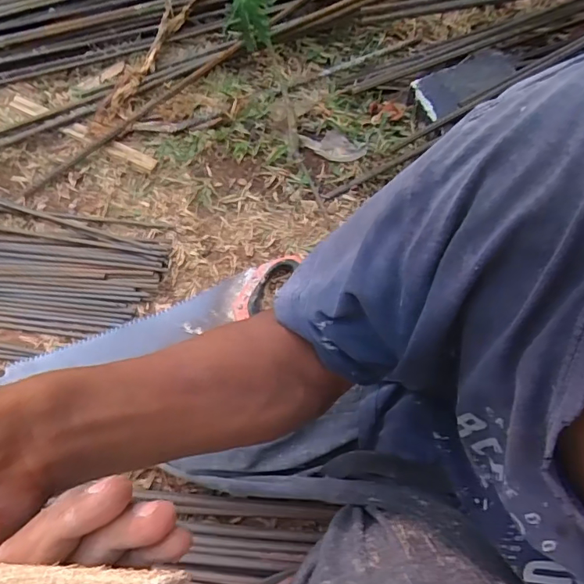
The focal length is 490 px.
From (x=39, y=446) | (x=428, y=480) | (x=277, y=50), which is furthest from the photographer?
(x=277, y=50)

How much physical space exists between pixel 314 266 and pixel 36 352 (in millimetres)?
560

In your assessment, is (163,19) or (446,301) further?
(163,19)

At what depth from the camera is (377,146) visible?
36.49 inches

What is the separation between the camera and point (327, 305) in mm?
295

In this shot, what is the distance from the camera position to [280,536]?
61.8 cm

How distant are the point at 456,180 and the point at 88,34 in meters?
0.979

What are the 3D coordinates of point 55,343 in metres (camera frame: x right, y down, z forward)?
(-0.364, 0.079, 0.748)

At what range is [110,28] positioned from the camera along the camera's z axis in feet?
3.171

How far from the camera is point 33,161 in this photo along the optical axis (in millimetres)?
880

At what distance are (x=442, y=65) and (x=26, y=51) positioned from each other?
0.797 m

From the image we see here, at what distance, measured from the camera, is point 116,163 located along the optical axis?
877mm

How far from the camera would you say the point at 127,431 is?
9.30 inches

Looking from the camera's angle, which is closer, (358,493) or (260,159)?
(358,493)

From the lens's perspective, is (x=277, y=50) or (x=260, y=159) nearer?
(x=260, y=159)

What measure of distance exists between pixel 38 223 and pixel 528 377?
822mm

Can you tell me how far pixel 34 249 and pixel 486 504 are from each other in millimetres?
743

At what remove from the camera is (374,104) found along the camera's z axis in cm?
97.6

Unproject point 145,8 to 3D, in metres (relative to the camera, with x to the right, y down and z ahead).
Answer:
(-0.292, -0.563, 0.982)

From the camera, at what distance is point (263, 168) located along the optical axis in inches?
34.30

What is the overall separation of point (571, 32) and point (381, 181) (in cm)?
51.9

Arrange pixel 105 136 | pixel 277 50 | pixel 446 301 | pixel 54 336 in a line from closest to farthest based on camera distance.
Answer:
pixel 446 301 → pixel 54 336 → pixel 105 136 → pixel 277 50

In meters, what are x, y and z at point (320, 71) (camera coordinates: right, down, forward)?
(0.057, -0.447, 1.007)
